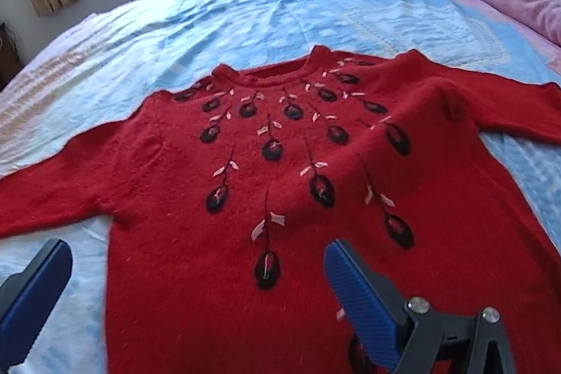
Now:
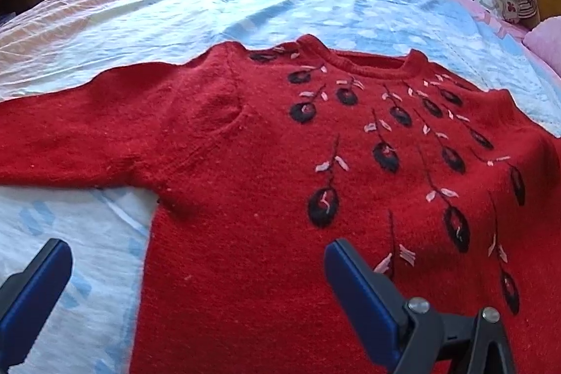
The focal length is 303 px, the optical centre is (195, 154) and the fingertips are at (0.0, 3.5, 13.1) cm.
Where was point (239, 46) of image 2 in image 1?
[164, 93]
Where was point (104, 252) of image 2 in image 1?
[85, 258]
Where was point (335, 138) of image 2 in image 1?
[231, 148]
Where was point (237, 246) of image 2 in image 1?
[157, 235]
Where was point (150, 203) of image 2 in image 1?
[109, 222]
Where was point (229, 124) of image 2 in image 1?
[153, 158]
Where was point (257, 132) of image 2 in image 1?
[172, 159]
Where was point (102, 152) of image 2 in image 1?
[77, 197]
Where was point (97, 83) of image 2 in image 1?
[68, 148]
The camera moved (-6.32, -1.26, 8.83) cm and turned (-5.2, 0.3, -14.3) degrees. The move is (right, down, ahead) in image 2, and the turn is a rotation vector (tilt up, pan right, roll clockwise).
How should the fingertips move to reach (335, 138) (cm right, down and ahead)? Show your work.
In image 1: (231, 148)
Lens distortion: too large to triangulate
Depth by eye ≈ 19.9 cm
Right of the camera ≈ 10.0 cm
Down from the camera ≈ -1.1 cm
From the fingertips = (right, down, depth) - fingertips = (10.0, -1.1, 19.9) - (0.0, 3.5, 13.1) = (10.0, -4.6, 6.8) cm
If I closed now, would that point be between the fingertips? no
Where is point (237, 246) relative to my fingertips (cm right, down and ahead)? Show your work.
In image 1: (157, 235)
Lens distortion: small
Without the rotation = (157, 235) rotated by (5.2, -0.3, 14.3) degrees = (141, 195)
Parallax in x = 141 - 237 = -96 px
Pixels from centre = 141 - 195 = -54 px
Depth = (focal length * move right - pixels from centre * move ahead) / parallax = (303 * (-6.32) - (-54) * 8.83) / (-96) = (-1914.96 - (-476.82)) / (-96) = -1438.14 / (-96) = 15.0 cm
Right of the camera ≈ 2.2 cm
Down from the camera ≈ 4.7 cm
From the fingertips = (right, down, depth) - fingertips = (2.2, 4.7, 15.0) - (0.0, 3.5, 13.1) = (2.2, 1.2, 1.9) cm
If I closed now, would that point be between the fingertips? maybe
